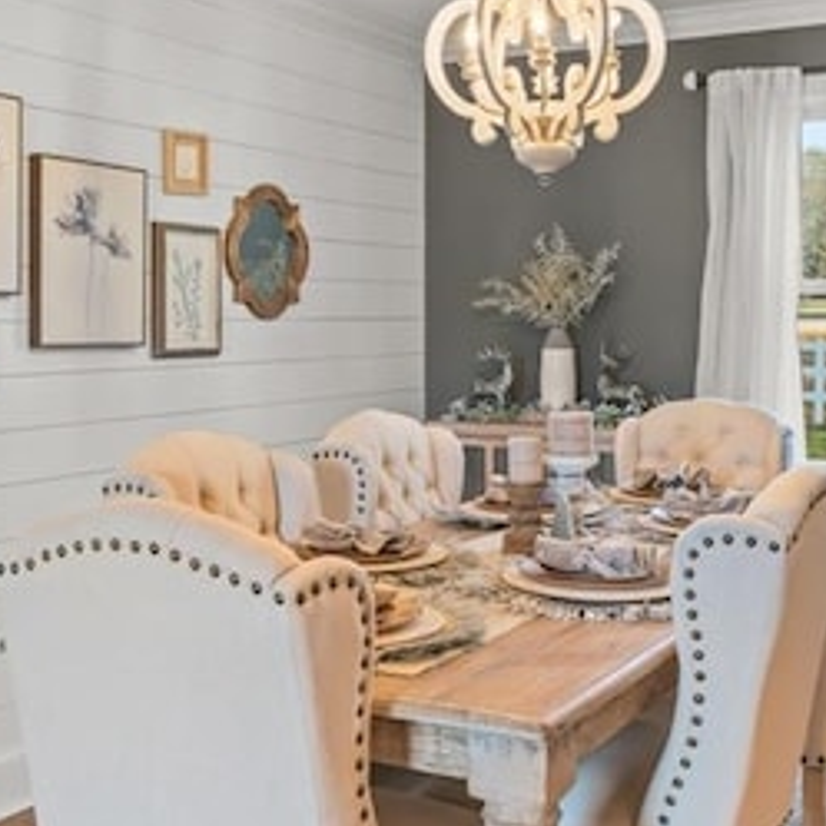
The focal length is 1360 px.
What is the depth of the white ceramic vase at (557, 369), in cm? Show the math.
Endpoints: (558, 327), (557, 410)
Real span ≈ 32.0 cm
Apparent span = sqrt((558 - 557)^2 + (410 - 327)^2) = 83 px
Depth = focal length * real span / apparent span = 1360 * 32.0 / 83 = 524.3 cm
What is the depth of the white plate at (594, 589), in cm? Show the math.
Endpoints: (499, 576), (669, 594)
Real span ≈ 33.2 cm
Apparent span = sqrt((669 - 499)^2 + (594 - 576)^2) = 171 px
Depth = focal length * real span / apparent span = 1360 * 33.2 / 171 = 264.0 cm
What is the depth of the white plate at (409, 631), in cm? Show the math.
Endpoints: (374, 627), (454, 625)
Real span ≈ 13.6 cm
Apparent span = sqrt((454 - 374)^2 + (627 - 625)^2) = 80 px
Depth = focal length * real span / apparent span = 1360 * 13.6 / 80 = 231.2 cm
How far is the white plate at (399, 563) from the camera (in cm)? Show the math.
Endpoints: (355, 564), (448, 548)
Real span ≈ 20.0 cm
Apparent span = sqrt((448 - 355)^2 + (564 - 548)^2) = 94 px
Depth = focal length * real span / apparent span = 1360 * 20.0 / 94 = 289.4 cm
